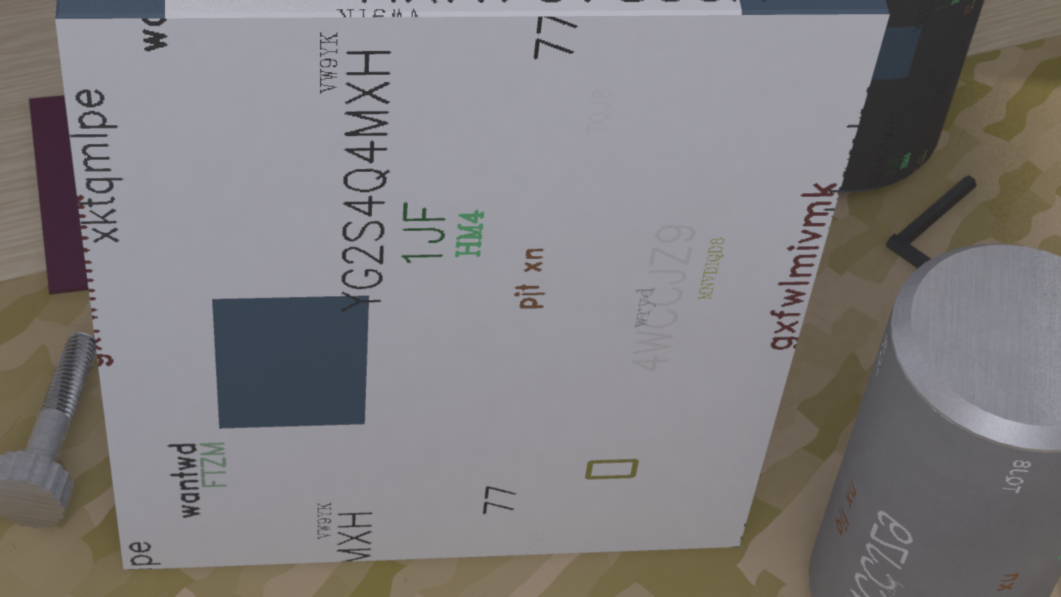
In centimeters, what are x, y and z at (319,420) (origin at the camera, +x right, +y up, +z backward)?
(-5.5, -3.2, -55.1)

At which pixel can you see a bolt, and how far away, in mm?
[37,467], 590 mm

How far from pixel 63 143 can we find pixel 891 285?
0.913 ft

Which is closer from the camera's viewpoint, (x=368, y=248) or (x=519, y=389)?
(x=368, y=248)

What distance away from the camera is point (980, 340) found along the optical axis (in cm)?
51.7

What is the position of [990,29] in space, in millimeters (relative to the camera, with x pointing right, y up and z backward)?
(170, 99, -775)

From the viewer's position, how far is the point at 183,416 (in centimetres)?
54.4

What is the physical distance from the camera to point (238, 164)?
47.4cm

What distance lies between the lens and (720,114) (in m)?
0.477

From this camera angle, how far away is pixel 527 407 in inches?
21.86

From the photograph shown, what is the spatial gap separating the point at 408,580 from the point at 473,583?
0.019 m

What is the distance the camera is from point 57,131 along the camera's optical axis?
70.1cm

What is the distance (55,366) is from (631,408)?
190 mm

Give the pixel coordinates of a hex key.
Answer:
[926, 221]

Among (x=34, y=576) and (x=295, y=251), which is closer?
(x=295, y=251)

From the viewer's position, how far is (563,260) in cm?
51.1

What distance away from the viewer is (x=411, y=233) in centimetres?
49.8

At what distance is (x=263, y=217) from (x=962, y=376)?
172mm
